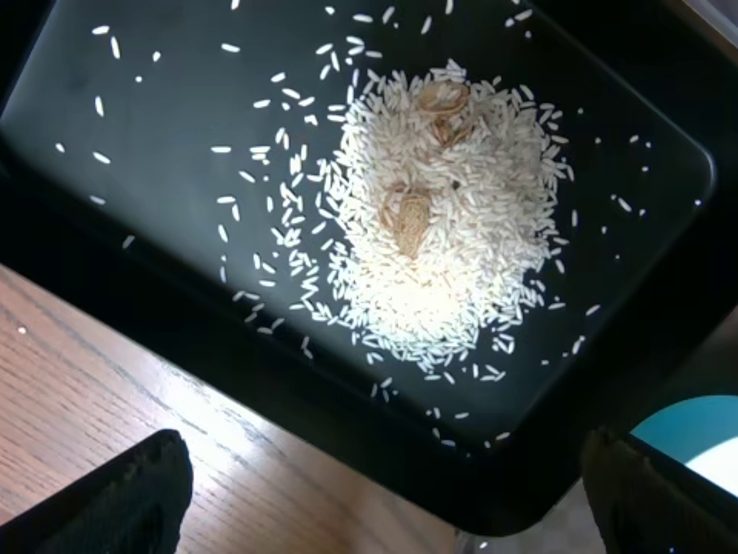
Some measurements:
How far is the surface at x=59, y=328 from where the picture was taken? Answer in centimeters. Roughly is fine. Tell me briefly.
22 cm or so.

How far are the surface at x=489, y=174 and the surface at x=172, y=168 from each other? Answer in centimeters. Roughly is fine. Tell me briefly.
That's roughly 12 cm.

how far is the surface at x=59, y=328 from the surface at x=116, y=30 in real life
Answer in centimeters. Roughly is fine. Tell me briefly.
That's roughly 12 cm.

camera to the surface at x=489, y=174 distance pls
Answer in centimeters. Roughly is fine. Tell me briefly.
Approximately 19 cm.

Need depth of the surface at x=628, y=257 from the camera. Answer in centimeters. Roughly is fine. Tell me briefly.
21 cm from the camera.

